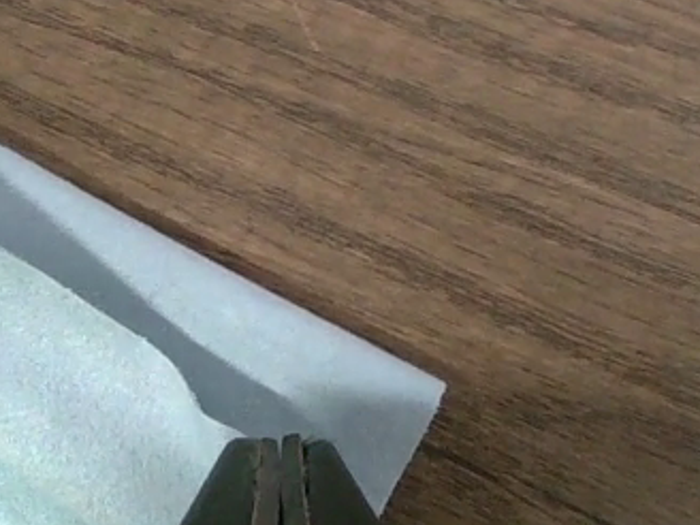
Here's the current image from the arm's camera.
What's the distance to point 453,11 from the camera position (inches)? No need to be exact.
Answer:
5
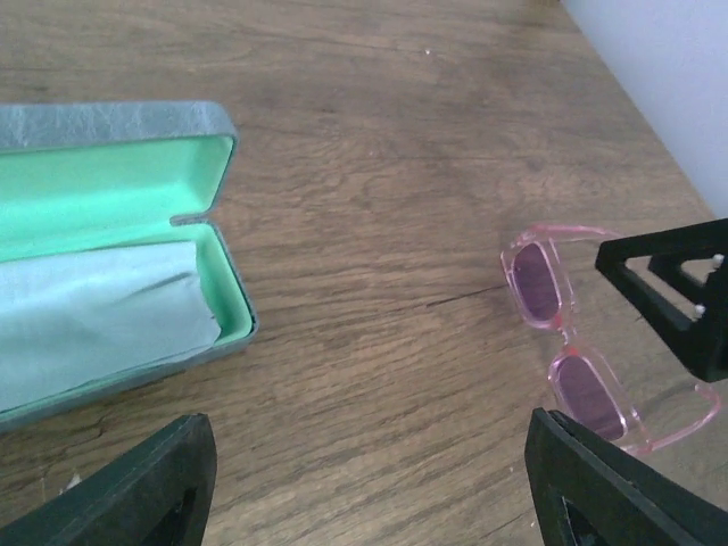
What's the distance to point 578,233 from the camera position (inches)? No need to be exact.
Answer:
15
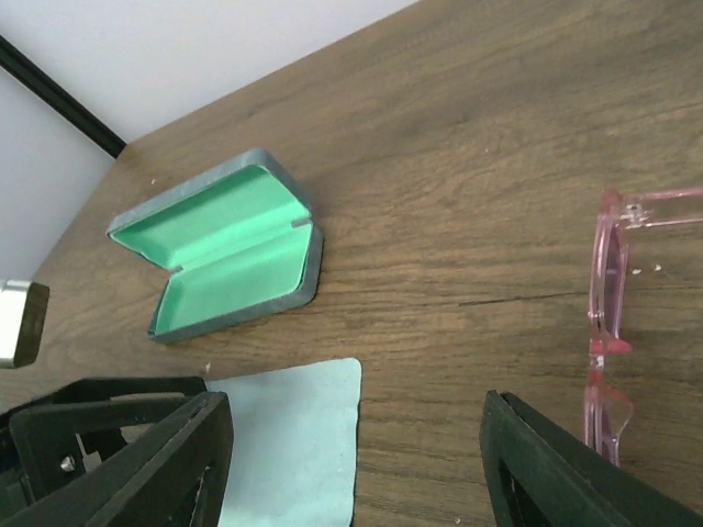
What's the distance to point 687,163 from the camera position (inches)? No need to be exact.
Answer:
8
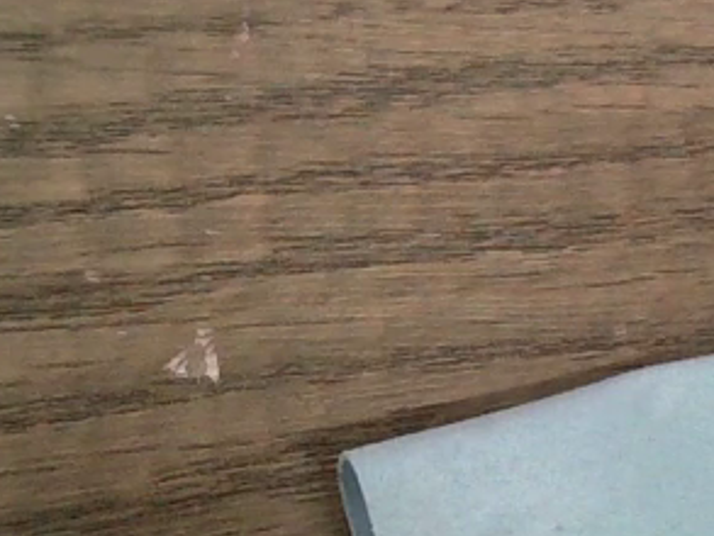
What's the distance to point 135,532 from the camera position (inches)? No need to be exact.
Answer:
4
